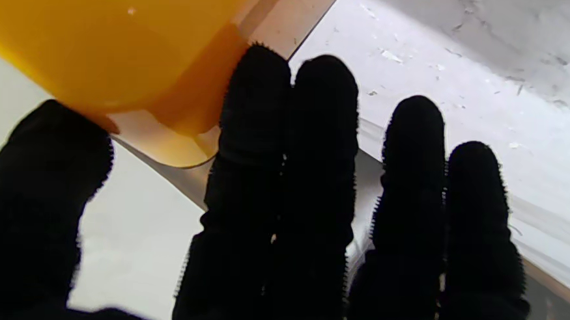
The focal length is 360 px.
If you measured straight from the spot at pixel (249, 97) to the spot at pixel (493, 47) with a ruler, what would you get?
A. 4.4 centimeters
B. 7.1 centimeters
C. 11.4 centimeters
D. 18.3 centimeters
C. 11.4 centimeters
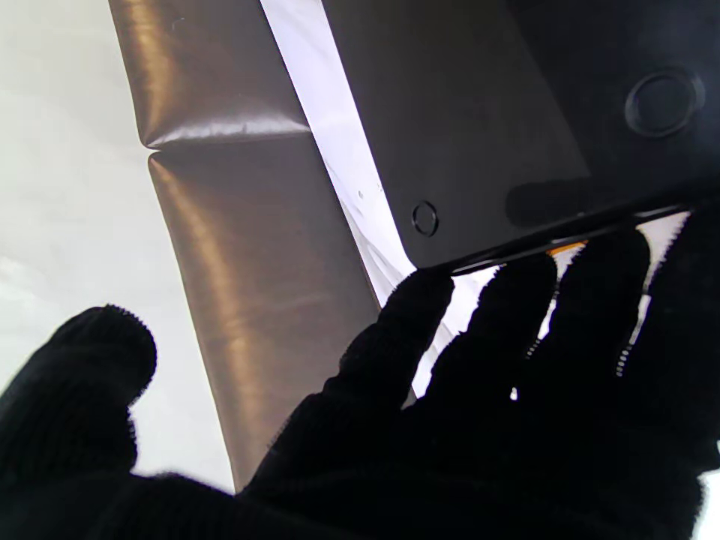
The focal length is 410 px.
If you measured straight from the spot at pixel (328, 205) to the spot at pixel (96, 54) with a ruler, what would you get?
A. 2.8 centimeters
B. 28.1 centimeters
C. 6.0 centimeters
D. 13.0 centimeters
B. 28.1 centimeters
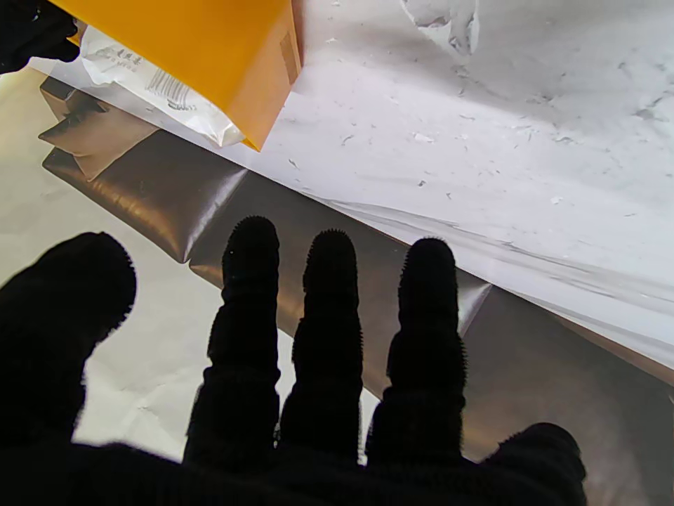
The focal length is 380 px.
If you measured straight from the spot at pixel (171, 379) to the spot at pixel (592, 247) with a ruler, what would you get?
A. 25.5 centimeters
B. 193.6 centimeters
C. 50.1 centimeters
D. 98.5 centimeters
C. 50.1 centimeters
